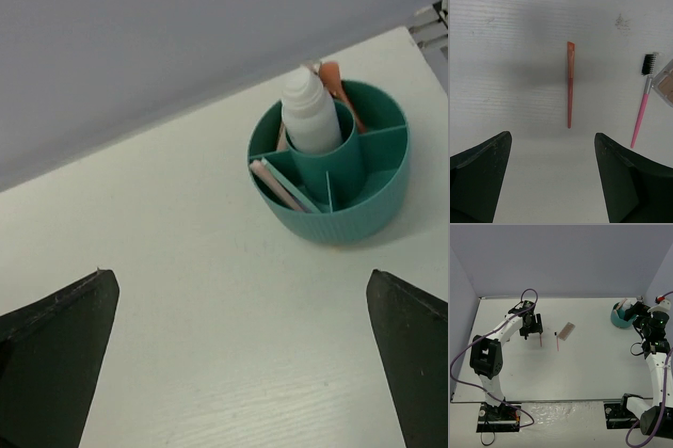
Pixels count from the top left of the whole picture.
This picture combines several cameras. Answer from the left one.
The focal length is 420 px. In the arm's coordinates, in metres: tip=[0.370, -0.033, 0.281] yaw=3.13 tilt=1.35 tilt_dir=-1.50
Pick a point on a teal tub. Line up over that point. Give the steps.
Teal tub: at (360, 206)
Where the gripper would land: (344, 375)
Gap right in the image ≈ 0.038 m
Gap up in the image ≈ 0.119 m
Image right, in the arm's axes = (cos(yaw), sin(yaw)) = (cos(3.13), sin(3.13)) = (-1.000, 0.012)
Image up, in the arm's axes = (-sin(yaw), cos(yaw)) = (-0.012, -1.000)
Move = gap right * image right + gap up * image up = 0.038 * (-1.000, 0.012) + 0.119 * (-0.012, -1.000) = (-0.039, -0.119) m
New position = tip + move = (0.370, -0.033) + (-0.039, -0.119) = (0.331, -0.152) m
Distance to move = sqrt((-0.039)^2 + (-0.119)^2) = 0.125 m
Lined up before moving (within 0.02 m)? 0.125 >= 0.02, so no
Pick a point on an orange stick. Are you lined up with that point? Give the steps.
Orange stick: at (334, 78)
Where the gripper would land: (344, 375)
Gap right in the image ≈ 0.032 m (measured parallel to the ground, though from here the point appears left of the landing spot)
Gap up in the image ≈ 0.254 m
Image right, in the arm's axes = (cos(yaw), sin(yaw)) = (cos(3.13), sin(3.13)) = (-1.000, 0.012)
Image up, in the arm's axes = (-sin(yaw), cos(yaw)) = (-0.012, -1.000)
Move = gap right * image right + gap up * image up = 0.032 * (-1.000, 0.012) + 0.254 * (-0.012, -1.000) = (-0.035, -0.254) m
New position = tip + move = (0.370, -0.033) + (-0.035, -0.254) = (0.335, -0.287) m
Distance to move = sqrt((-0.035)^2 + (-0.254)^2) = 0.256 m
Lined up (within 0.02 m)? 0.256 >= 0.02, so no
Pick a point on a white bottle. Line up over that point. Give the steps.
White bottle: at (310, 110)
Where the gripper would land: (344, 375)
Gap right in the image ≈ 0.013 m (measured parallel to the ground, though from here the point appears left of the landing spot)
Gap up in the image ≈ 0.173 m
Image right, in the arm's axes = (cos(yaw), sin(yaw)) = (cos(3.13), sin(3.13)) = (-1.000, 0.012)
Image up, in the arm's axes = (-sin(yaw), cos(yaw)) = (-0.012, -1.000)
Move = gap right * image right + gap up * image up = 0.013 * (-1.000, 0.012) + 0.173 * (-0.012, -1.000) = (-0.015, -0.173) m
New position = tip + move = (0.370, -0.033) + (-0.015, -0.173) = (0.355, -0.206) m
Distance to move = sqrt((-0.015)^2 + (-0.173)^2) = 0.174 m
Lined up before moving (within 0.02 m)? 0.174 >= 0.02, so no
